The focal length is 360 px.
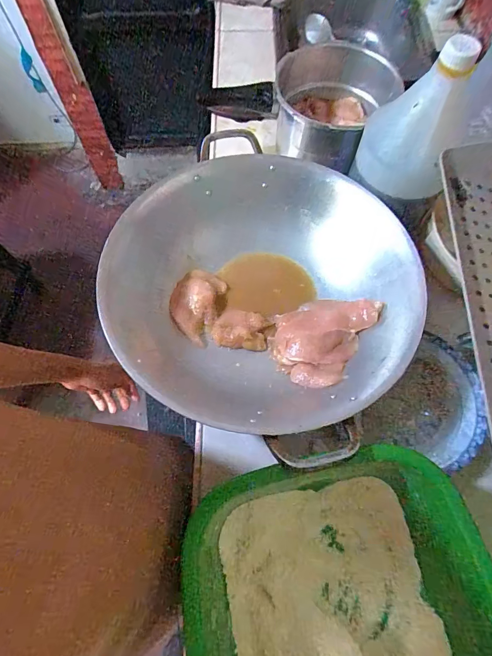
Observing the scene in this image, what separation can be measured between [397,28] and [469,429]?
1.041 metres

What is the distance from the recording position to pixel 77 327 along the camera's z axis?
1.468 meters

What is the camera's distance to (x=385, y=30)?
38.61 inches

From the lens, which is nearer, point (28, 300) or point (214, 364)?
point (214, 364)

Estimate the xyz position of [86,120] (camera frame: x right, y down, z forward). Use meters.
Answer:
(-0.675, -0.876, 1.540)

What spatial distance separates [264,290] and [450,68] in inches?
14.47

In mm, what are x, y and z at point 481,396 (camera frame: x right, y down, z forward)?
(338, 99, 522)

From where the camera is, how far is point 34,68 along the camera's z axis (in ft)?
4.693

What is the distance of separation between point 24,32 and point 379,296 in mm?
1636

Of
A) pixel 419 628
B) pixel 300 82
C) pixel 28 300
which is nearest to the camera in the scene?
pixel 419 628

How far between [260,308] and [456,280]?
1.003 feet

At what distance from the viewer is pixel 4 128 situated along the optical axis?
169.8cm

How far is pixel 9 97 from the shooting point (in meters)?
1.573

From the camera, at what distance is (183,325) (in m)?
0.567

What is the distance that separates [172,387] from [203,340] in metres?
0.127

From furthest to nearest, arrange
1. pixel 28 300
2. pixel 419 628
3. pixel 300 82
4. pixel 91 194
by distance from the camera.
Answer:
pixel 91 194 → pixel 28 300 → pixel 300 82 → pixel 419 628

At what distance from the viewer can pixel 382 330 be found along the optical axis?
0.519 metres

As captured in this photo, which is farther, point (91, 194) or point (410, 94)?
point (91, 194)

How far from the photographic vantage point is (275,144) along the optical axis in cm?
81.8

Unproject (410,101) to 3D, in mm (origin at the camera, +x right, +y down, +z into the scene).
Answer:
(208, -286, 460)

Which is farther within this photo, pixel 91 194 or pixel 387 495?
pixel 91 194

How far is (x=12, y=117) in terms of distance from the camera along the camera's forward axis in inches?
64.97

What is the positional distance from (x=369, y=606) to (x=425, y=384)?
295 millimetres
